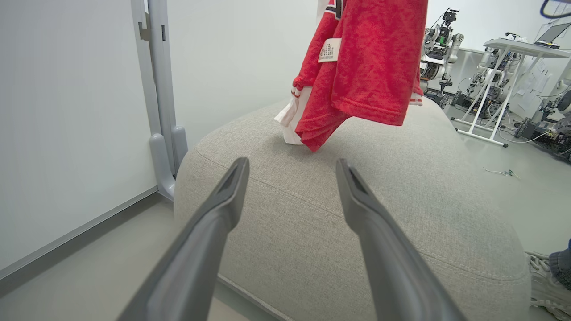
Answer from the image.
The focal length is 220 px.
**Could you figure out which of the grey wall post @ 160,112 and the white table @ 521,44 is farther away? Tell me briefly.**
The white table.

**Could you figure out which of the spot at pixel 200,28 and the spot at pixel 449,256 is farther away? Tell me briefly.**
The spot at pixel 200,28.

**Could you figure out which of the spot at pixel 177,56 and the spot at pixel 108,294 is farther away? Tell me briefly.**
The spot at pixel 177,56.

